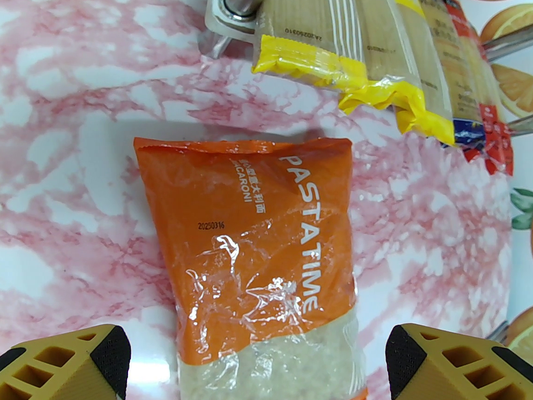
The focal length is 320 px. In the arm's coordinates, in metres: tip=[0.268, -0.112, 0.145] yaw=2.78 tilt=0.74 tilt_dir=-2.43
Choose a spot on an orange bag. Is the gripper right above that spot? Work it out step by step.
Orange bag: at (251, 219)
Going straight down, the gripper lands at: (175, 292)
Offset right in the image ≈ 0.047 m
Offset up in the image ≈ 0.046 m
Image right, in the arm's axes = (cos(yaw), sin(yaw)) = (cos(2.78), sin(2.78)) = (-0.935, 0.354)
Image up, in the arm's axes = (-sin(yaw), cos(yaw)) = (-0.354, -0.935)
Move = offset right * image right + offset up * image up = 0.047 * (-0.935, 0.354) + 0.046 * (-0.354, -0.935) = (-0.060, -0.026) m
New position = tip + move = (0.268, -0.112) + (-0.060, -0.026) = (0.208, -0.138) m
Length of the move = sqrt((-0.060)^2 + (-0.026)^2) = 0.065 m
Lined up (within 0.02 m)? 0.065 >= 0.02, so no
